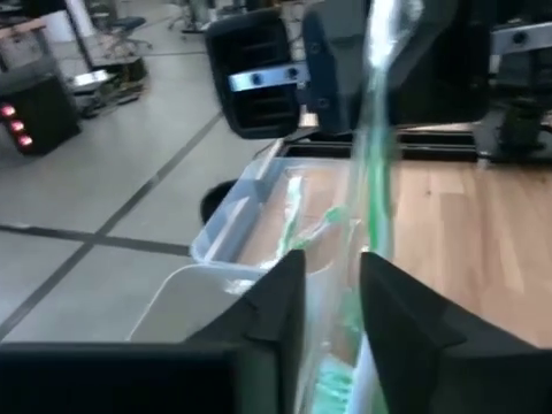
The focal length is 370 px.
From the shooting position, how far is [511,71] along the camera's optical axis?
16.4 cm

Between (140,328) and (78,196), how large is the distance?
2.446m

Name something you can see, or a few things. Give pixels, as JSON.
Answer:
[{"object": "clear bin", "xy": [230, 235]}]

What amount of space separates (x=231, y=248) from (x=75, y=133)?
342.1 cm

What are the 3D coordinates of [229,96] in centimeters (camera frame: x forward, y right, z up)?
(20.9, -2.5, 6.1)

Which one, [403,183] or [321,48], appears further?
[403,183]

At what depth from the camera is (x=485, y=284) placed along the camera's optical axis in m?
0.375

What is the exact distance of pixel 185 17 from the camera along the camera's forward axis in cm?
565.3

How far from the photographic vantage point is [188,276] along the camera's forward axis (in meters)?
0.347

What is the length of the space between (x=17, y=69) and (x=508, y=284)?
3965 mm

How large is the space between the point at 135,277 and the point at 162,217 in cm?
45.2

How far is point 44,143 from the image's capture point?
3.100m

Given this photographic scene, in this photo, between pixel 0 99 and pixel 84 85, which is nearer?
pixel 0 99

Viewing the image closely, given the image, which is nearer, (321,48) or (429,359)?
(429,359)

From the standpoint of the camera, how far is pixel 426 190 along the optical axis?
0.522 meters

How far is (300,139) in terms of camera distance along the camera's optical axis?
668mm

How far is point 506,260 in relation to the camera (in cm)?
39.6

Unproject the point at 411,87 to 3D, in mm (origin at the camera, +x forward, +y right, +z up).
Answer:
(129, 48, 42)
